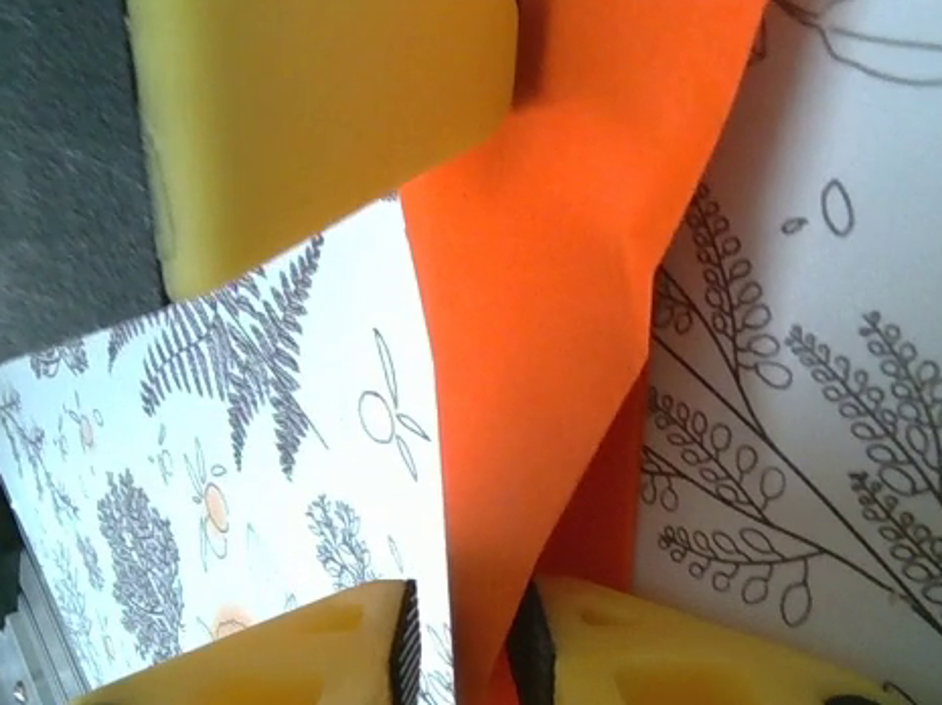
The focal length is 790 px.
1. how far sideways is the paper located at x=576, y=231 from the tool tip
Report lengths in centimetres.
Roughly 1.1 cm right.
2. What forward distance along the approach axis separates the fingertips from the paper located at x=576, y=231? Report lengths in centimetres.
The paper located at x=576, y=231: 0.7 cm.
3. In the robot's wrist image, does the tool tip move up or down to aim at the paper located at x=576, y=231?
That's a move up.
